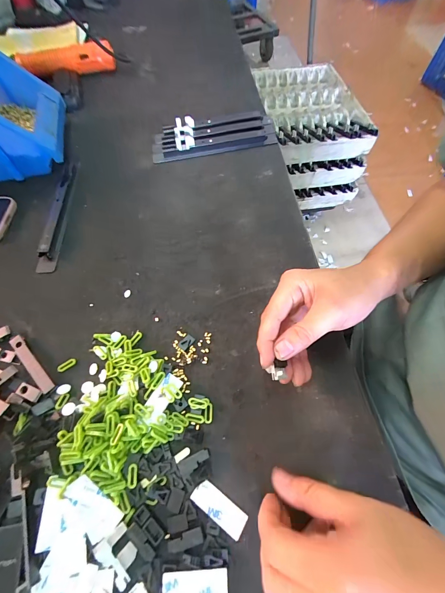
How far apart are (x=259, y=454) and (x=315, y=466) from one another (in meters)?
0.053

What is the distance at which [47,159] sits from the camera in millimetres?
402

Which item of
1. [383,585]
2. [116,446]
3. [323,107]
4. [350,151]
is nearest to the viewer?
[383,585]

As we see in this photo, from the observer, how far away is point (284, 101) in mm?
1089

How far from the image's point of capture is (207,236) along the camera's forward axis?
1.225 ft

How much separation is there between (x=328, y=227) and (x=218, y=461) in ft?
3.965

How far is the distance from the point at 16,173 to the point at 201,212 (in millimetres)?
289

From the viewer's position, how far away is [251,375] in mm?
293

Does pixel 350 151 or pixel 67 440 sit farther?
pixel 350 151

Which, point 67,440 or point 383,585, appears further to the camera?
point 67,440

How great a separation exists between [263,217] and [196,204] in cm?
10.2

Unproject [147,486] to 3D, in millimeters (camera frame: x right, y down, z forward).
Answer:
(-70, 177, 250)

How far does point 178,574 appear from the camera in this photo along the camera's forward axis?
216 mm

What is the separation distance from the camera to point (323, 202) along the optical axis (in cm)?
112.3

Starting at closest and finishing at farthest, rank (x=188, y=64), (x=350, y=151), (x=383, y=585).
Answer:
(x=383, y=585) < (x=188, y=64) < (x=350, y=151)

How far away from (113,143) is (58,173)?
0.109m

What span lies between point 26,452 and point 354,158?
120.1cm

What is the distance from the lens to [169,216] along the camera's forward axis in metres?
0.395

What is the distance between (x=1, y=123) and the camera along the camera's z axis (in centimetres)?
34.8

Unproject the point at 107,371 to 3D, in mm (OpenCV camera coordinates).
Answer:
(-125, 82, 293)

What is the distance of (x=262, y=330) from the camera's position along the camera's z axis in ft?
0.838

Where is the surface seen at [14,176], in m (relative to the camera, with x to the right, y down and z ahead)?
(-0.318, -0.184, 0.410)

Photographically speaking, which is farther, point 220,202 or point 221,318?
point 220,202
